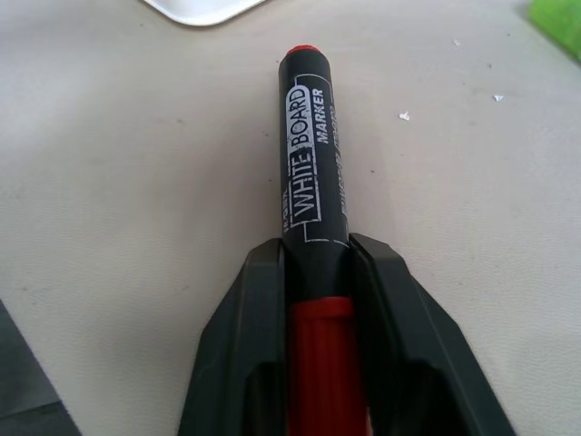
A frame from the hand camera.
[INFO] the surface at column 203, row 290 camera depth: 99 millimetres.
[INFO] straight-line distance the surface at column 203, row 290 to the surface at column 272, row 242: 26 millimetres.
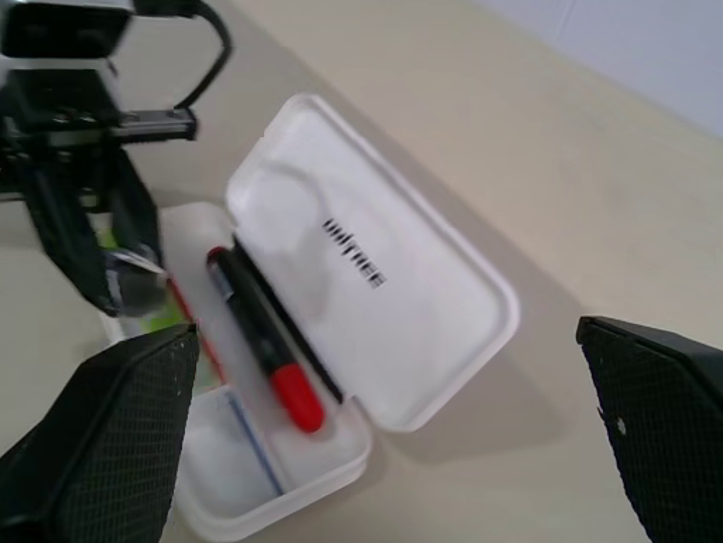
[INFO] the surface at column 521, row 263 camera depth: 410 millimetres.
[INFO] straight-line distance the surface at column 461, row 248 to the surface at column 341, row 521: 133 millimetres.
